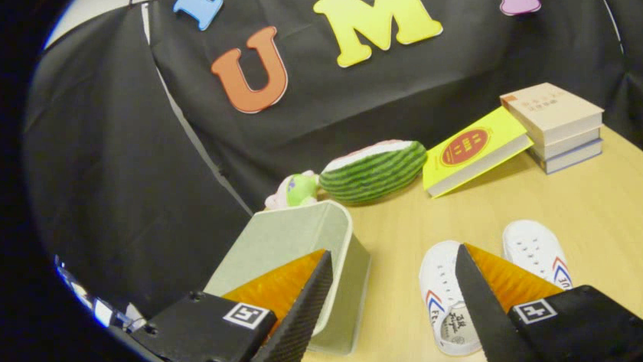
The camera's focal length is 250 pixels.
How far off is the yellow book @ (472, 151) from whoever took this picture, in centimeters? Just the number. 48.3
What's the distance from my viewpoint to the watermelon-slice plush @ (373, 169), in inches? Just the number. 22.9
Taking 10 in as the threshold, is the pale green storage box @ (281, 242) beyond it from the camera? Yes.
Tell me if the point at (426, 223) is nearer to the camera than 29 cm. No.
